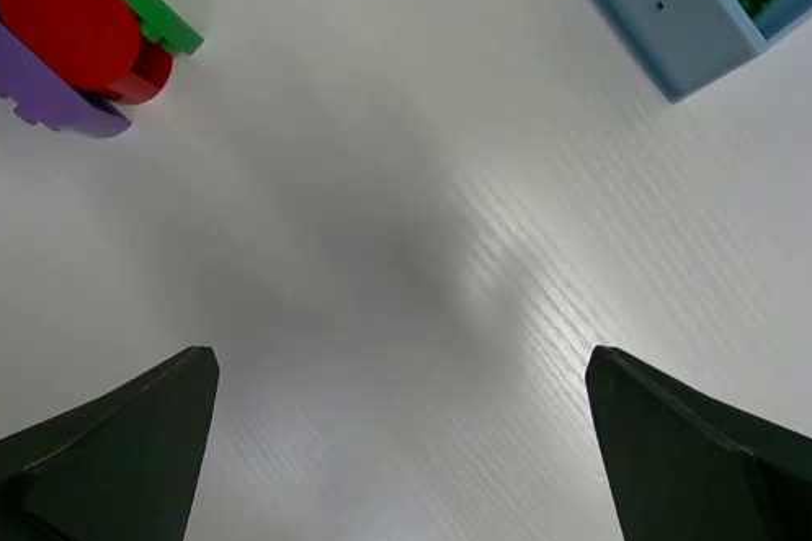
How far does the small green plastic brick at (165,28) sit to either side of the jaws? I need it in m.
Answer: Something like 0.091 meters left.
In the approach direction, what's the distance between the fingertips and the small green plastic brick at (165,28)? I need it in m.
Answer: Looks like 0.153 meters.
